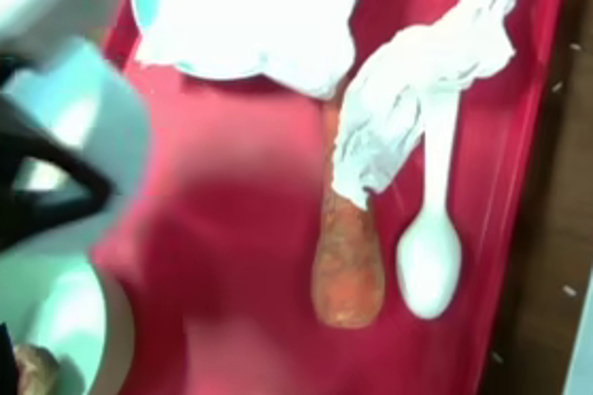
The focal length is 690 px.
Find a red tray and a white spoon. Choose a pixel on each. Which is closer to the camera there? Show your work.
Red tray: at (209, 247), depth ~ 41.2 cm
White spoon: at (428, 247), depth ~ 35.5 cm
Comparison: 35.5 < 41.2
Answer: white spoon
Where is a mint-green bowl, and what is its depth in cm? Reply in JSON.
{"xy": [45, 294], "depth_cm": 43.5}
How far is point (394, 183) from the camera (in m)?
0.384
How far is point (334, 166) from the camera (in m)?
0.363
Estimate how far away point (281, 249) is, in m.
0.394
